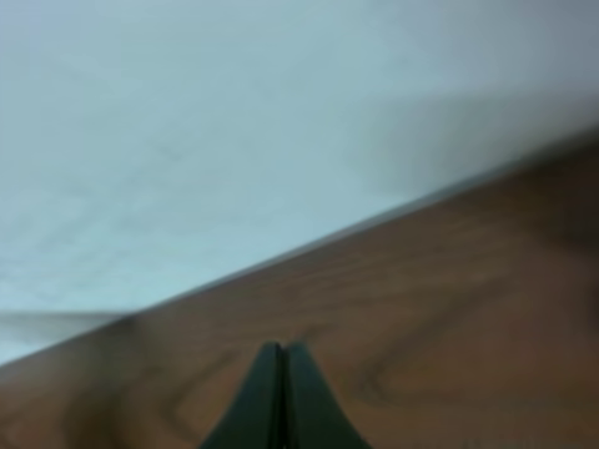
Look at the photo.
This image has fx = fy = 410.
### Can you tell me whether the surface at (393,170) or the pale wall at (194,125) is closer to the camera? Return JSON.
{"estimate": "pale wall at (194,125)"}

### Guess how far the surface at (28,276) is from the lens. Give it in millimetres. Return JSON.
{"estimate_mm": 357}

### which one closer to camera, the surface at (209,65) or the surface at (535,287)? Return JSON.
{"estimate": "surface at (209,65)"}

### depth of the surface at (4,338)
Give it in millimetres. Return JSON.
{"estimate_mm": 515}

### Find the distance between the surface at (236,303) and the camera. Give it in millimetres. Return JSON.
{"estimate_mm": 348}

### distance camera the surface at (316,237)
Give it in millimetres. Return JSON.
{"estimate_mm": 316}

